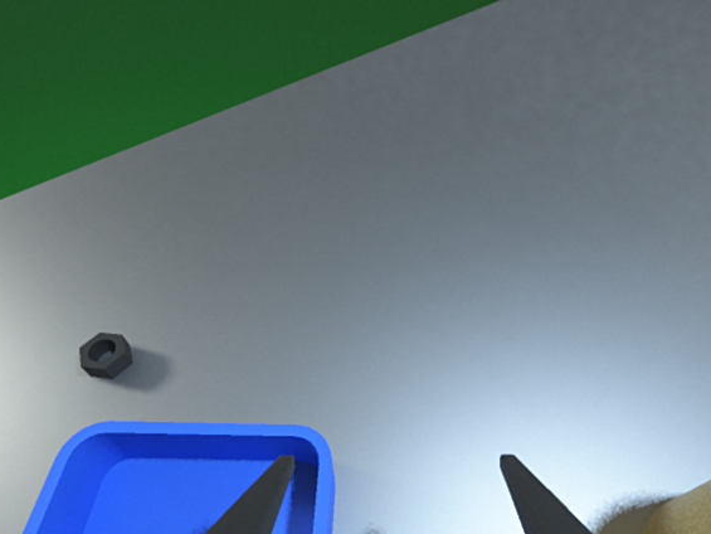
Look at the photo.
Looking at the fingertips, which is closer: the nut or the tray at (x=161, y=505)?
the tray
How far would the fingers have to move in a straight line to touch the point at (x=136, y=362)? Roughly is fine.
about 16 cm
